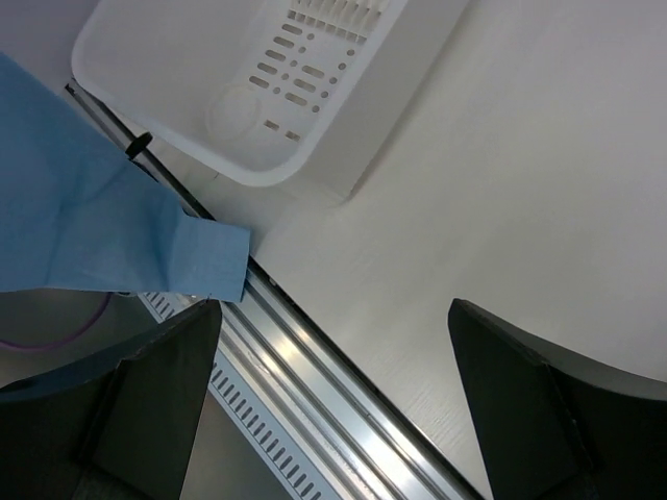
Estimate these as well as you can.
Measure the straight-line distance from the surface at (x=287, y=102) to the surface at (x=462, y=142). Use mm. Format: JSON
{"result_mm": 199}
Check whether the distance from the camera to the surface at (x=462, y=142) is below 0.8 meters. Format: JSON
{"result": true}
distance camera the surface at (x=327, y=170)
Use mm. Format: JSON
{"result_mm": 331}
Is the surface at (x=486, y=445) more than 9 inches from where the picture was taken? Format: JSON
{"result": false}
